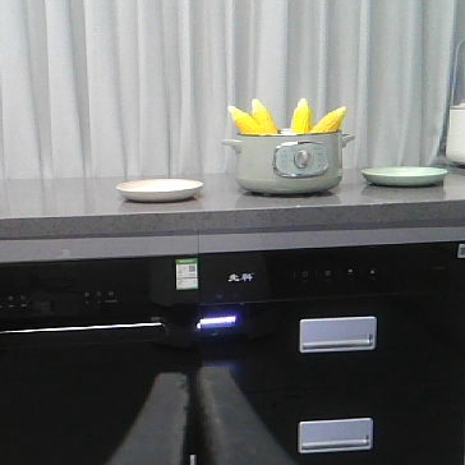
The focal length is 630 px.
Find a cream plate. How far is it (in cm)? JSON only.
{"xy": [146, 190], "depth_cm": 146.3}
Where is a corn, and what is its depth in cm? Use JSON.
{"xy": [330, 121], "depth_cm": 144.5}
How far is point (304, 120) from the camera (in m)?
1.511
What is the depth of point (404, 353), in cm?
138.1
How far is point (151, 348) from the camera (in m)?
1.321
